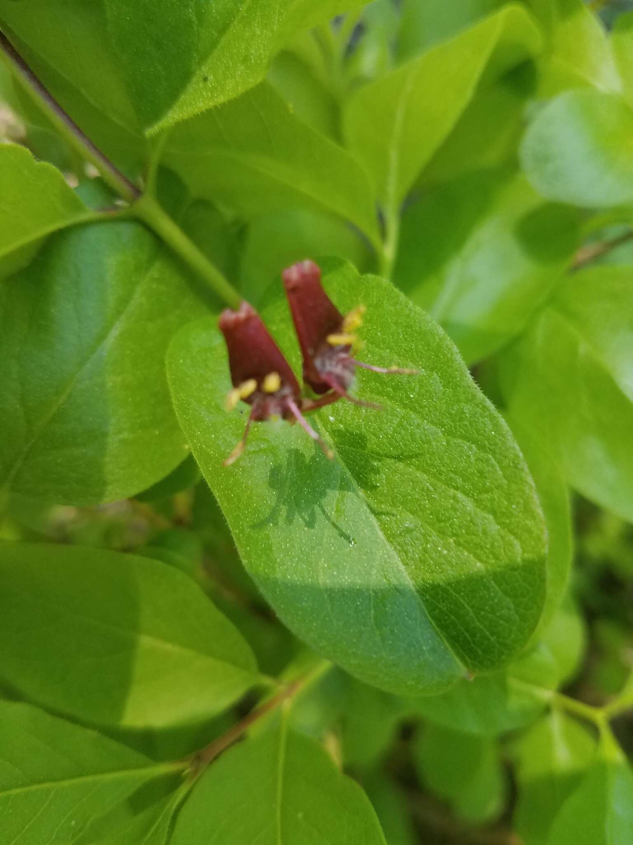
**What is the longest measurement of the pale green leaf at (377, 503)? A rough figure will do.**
The actual length of the pale green leaf at (377, 503) is close to 5 centimeters.

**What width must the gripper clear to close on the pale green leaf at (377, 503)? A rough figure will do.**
The true width of the pale green leaf at (377, 503) is 3 centimeters.

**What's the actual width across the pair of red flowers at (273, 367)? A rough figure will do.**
To fit around the pair of red flowers at (273, 367), the fingers should spread 2 centimeters.

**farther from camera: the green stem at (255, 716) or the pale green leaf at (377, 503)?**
When the green stem at (255, 716) and the pale green leaf at (377, 503) are compared by camera distance, the farther is the green stem.

